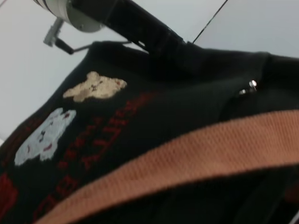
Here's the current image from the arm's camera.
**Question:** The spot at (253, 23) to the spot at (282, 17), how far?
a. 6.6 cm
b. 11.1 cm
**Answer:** a

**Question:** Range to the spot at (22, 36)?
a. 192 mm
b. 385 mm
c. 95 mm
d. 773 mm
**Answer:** d

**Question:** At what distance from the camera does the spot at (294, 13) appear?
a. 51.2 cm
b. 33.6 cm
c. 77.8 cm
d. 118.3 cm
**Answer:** c

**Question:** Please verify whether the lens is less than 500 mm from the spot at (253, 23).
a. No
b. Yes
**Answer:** a

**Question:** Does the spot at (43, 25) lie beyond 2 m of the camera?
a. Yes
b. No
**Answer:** b

